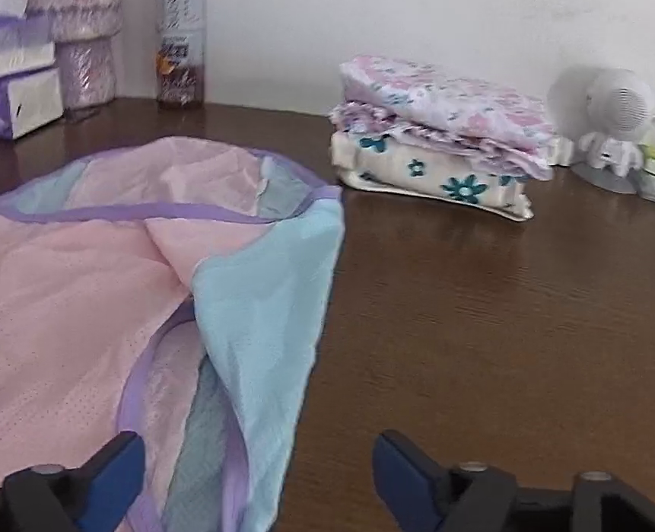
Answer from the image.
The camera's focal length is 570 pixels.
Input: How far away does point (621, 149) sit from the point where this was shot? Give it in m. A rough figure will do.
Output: 0.58 m
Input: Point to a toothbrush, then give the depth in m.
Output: not visible
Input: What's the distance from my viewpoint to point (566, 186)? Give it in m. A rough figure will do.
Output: 0.56 m
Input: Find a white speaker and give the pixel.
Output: (613, 124)
